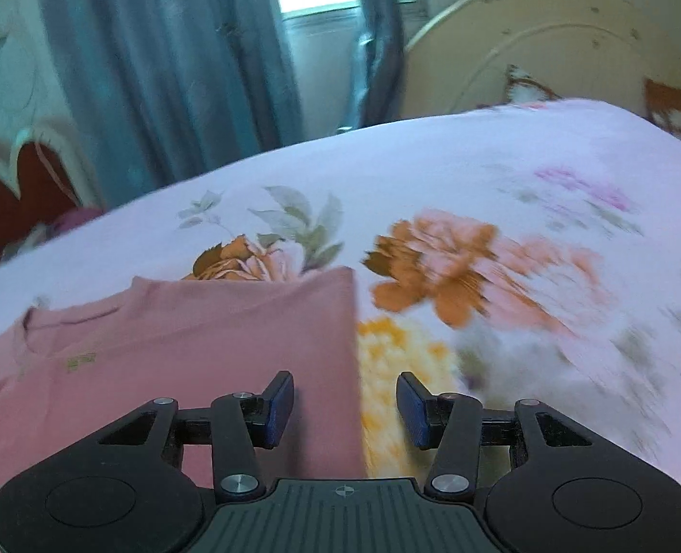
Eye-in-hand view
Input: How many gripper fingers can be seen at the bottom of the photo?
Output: There are two gripper fingers.
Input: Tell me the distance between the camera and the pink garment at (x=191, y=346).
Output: 21.8 cm
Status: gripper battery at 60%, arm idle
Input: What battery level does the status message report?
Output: The gripper battery is at 60%.
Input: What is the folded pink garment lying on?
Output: It is lying on a bed covered with a floral sheet.
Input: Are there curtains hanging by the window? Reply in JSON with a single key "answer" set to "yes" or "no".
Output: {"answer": "yes"}
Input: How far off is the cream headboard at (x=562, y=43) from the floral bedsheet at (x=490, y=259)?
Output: 139.5 cm
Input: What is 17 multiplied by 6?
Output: It is 102.
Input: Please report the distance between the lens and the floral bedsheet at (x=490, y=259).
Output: 23.4 cm
